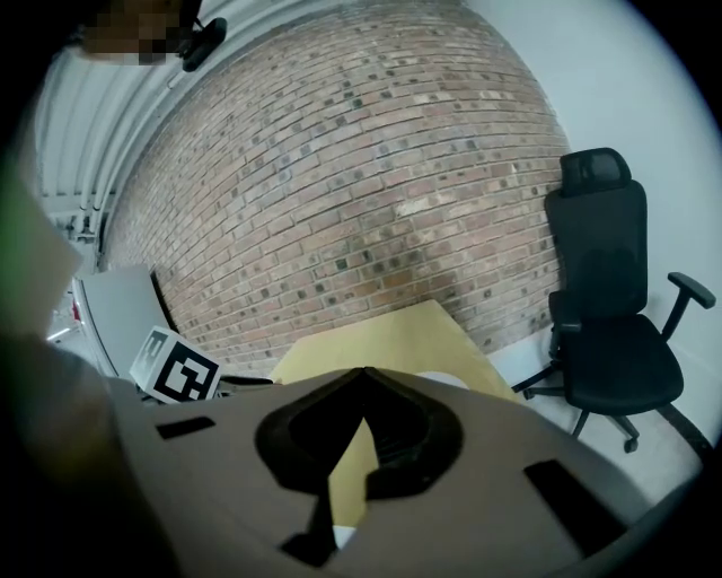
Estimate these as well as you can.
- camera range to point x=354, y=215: 595 millimetres
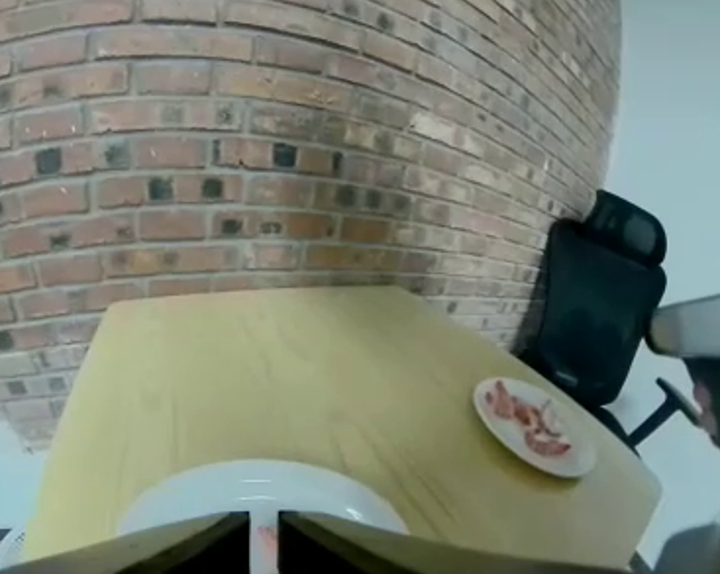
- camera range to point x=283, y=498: 159 millimetres
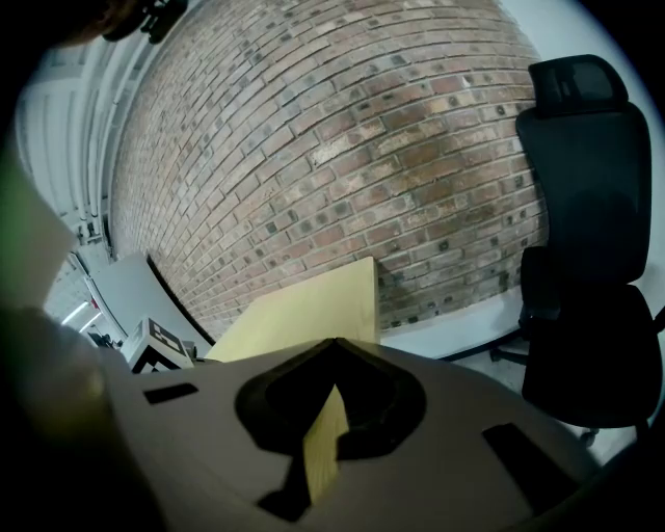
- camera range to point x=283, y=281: 663 millimetres
